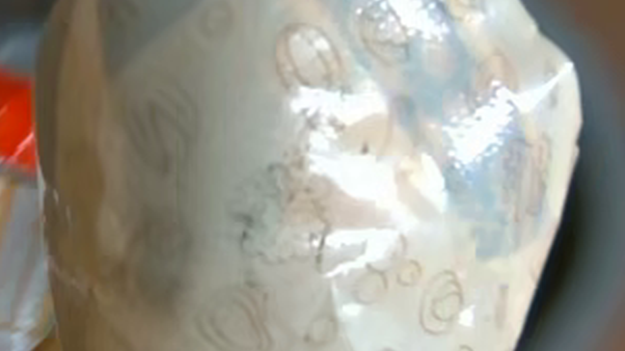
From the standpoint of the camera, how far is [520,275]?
7.7 centimetres

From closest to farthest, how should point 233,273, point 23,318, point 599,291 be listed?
point 233,273 → point 23,318 → point 599,291

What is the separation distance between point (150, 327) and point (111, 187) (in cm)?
1.5

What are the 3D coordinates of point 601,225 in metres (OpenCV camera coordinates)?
(0.253, 0.045, 0.622)

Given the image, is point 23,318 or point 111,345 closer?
point 111,345

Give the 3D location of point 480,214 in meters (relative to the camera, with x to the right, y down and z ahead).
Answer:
(0.018, 0.004, 0.074)

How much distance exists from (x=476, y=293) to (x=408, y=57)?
0.085 feet

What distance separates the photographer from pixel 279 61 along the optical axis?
64 millimetres

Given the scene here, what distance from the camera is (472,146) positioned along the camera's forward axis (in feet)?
0.24

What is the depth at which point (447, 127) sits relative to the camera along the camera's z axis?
2.84 inches

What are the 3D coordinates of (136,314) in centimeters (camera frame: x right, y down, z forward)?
(-1.8, 1.4, 6.5)

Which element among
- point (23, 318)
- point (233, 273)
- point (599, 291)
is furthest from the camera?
point (599, 291)

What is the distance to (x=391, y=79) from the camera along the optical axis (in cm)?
6.9

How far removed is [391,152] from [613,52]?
56.1cm

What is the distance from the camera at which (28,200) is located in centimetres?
35.3

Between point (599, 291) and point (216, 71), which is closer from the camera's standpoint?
point (216, 71)

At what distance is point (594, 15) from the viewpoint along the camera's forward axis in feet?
1.81

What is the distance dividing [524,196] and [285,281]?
3.0cm

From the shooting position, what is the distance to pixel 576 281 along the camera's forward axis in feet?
1.96

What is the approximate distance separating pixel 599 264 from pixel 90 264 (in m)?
0.61

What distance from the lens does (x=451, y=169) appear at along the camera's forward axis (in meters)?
0.07

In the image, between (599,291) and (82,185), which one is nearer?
(82,185)
